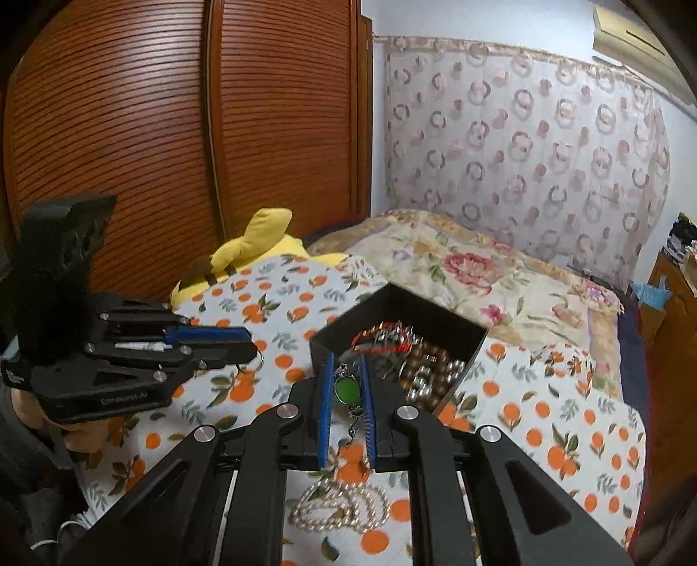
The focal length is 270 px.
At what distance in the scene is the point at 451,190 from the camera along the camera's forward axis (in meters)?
1.859

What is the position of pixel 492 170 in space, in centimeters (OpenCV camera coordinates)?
(104.3, -88.1, 157.1)

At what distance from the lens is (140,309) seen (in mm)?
150

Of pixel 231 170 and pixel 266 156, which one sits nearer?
pixel 231 170

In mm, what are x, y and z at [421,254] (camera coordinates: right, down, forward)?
(308, -163, 1077)

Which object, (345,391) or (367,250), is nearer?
(345,391)

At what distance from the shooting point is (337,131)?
41.36 inches

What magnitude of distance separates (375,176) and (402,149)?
13.82 inches

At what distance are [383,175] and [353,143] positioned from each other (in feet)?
3.655

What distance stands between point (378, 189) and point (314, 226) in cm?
131.6

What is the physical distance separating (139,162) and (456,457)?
892mm

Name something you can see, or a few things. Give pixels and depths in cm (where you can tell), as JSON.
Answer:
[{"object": "slatted wooden wardrobe", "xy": [174, 130], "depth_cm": 57.0}, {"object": "pearl necklace", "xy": [344, 505]}, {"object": "black open box", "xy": [348, 322], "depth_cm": 27.6}, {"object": "green pendant", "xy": [346, 389], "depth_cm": 11.2}, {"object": "yellow plush toy", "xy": [243, 252], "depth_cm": 60.6}]

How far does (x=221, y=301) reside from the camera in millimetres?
381

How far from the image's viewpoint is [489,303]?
813 millimetres

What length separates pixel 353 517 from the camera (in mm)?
152

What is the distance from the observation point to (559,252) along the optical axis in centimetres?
148.4

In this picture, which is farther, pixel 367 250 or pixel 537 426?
pixel 367 250

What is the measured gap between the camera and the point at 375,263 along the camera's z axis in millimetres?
967
